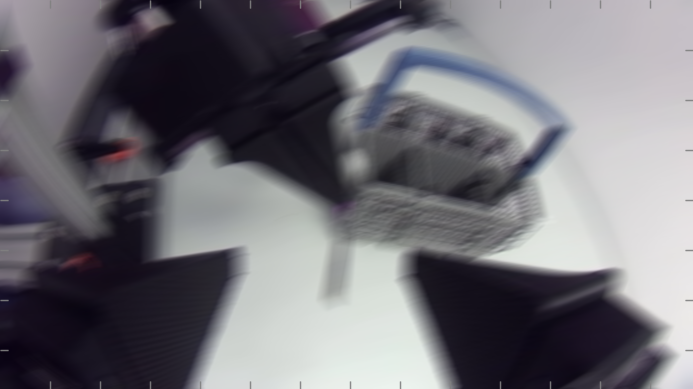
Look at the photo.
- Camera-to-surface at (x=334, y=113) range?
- Approx. 12 centimeters
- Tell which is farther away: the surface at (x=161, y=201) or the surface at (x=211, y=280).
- The surface at (x=161, y=201)
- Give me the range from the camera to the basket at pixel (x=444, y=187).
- Approx. 35 centimeters
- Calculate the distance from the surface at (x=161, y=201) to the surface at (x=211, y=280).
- Approx. 27 centimeters
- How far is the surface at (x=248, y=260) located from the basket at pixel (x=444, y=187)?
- Approx. 25 centimeters
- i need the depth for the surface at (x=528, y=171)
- Approx. 30 centimeters
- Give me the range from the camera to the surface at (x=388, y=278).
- Approx. 32 centimeters
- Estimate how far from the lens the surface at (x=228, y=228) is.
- Approx. 30 centimeters
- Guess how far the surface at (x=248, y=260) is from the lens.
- Approx. 29 centimeters
